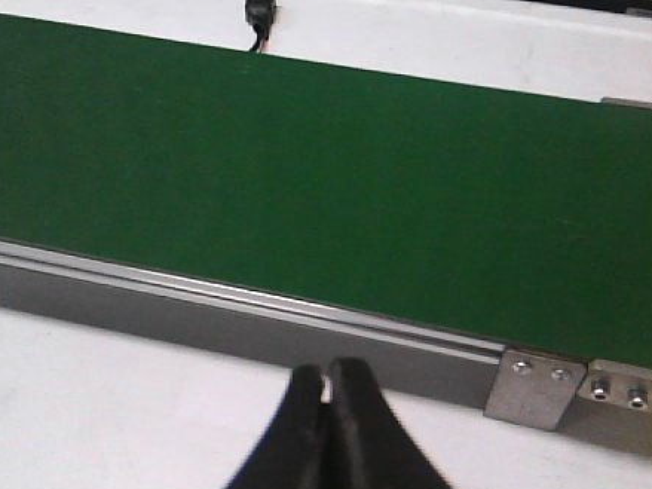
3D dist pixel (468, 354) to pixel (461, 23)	29.2 centimetres
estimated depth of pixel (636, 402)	29.6 centimetres
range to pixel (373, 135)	36.6 centimetres
